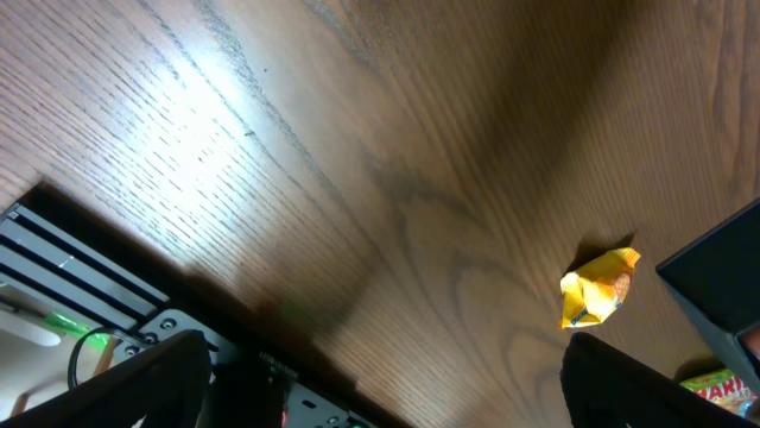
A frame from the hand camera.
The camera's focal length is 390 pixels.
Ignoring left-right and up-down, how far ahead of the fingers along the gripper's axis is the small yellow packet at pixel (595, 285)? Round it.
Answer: 8 inches.
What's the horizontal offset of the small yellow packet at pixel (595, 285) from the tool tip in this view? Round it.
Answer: Right 7 inches.
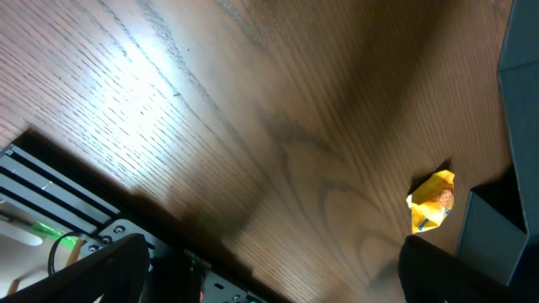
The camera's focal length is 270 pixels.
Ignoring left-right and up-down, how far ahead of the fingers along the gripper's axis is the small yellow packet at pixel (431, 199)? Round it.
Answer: 7 inches.
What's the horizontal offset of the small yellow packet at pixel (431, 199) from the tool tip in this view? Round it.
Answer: Right 7 inches.
